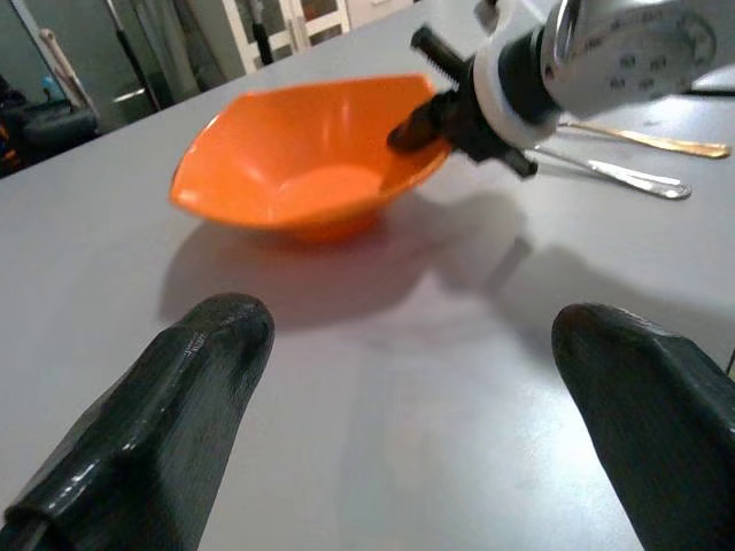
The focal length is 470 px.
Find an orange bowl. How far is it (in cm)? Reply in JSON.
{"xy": [296, 160], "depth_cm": 38.4}
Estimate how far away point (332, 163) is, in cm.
38.3
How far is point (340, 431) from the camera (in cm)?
19.7
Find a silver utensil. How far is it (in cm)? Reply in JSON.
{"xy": [667, 188], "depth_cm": 29.4}
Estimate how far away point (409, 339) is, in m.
0.233
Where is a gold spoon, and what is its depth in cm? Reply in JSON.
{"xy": [693, 148], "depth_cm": 32.8}
